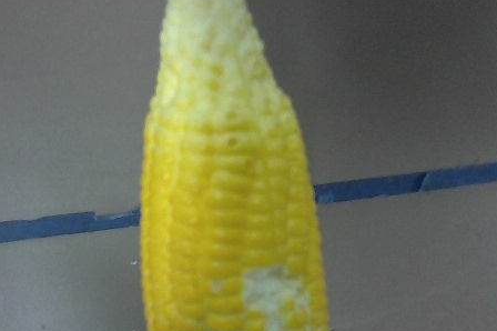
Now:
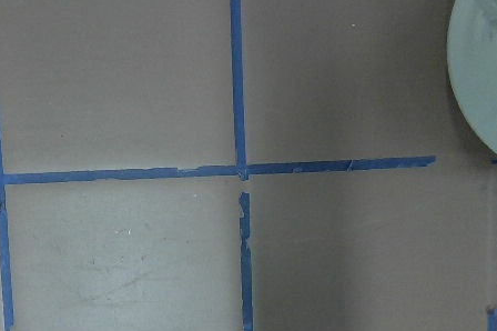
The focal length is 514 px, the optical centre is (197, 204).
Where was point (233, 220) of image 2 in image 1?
hidden
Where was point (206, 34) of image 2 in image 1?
out of view
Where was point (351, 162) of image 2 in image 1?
[423, 176]
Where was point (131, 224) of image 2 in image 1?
[15, 327]
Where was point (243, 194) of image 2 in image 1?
hidden
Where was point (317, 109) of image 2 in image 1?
[359, 78]
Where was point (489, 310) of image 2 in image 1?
out of view
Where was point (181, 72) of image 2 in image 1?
[84, 18]
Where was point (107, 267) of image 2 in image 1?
out of view
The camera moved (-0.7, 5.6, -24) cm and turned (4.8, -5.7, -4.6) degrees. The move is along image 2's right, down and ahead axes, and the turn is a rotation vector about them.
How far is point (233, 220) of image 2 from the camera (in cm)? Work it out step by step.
Same point in image 1: hidden, so can't triangulate
Depth ≈ 49.4 cm
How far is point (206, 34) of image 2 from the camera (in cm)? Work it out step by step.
Same point in image 1: out of view, so can't triangulate
Depth ≈ 47.9 cm
